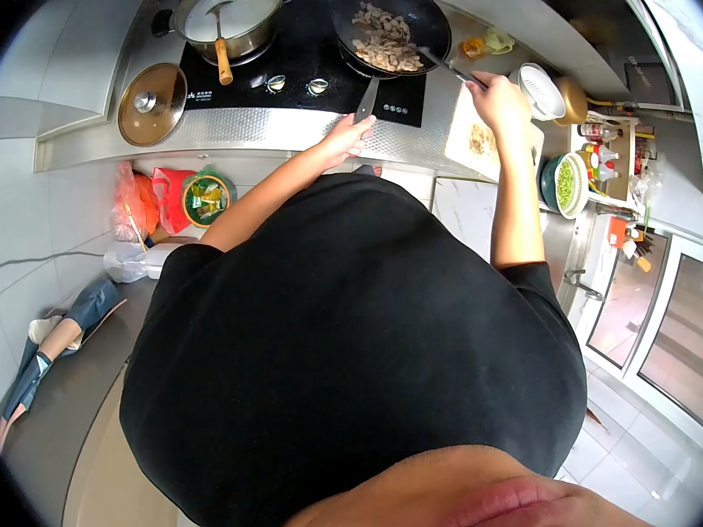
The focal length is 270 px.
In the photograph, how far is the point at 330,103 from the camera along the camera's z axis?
2.019 feet

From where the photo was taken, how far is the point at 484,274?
26.1 cm

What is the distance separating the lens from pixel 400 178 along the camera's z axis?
1895 millimetres

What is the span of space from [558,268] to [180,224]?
1.985 metres

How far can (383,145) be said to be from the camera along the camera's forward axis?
691 mm

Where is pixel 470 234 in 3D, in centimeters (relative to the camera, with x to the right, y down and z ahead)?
(53.8, -13.3, 114.6)

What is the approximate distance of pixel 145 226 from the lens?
3.413 ft

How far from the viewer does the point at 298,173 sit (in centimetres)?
42.4

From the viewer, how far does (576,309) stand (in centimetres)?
103.0

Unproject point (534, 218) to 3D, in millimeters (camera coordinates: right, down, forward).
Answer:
(281, -69, 344)

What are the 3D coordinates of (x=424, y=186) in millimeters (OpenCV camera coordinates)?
(471, -500, 1676)

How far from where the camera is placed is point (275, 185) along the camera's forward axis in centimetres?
39.8

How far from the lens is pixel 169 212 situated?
1.085 metres

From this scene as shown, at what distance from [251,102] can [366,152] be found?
34.4 centimetres
